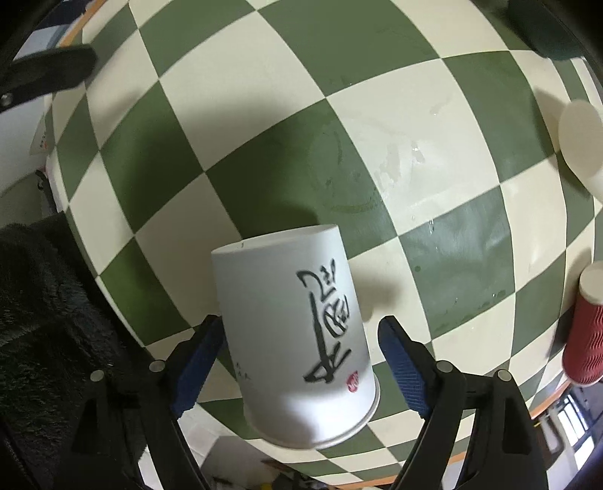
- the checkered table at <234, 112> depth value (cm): 11.1
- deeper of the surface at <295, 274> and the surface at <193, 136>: surface at <193, 136>
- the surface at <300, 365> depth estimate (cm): 7.6
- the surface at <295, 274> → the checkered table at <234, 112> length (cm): 10.0
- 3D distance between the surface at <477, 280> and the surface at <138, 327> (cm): 29.2
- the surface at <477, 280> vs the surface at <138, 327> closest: surface at <477, 280>
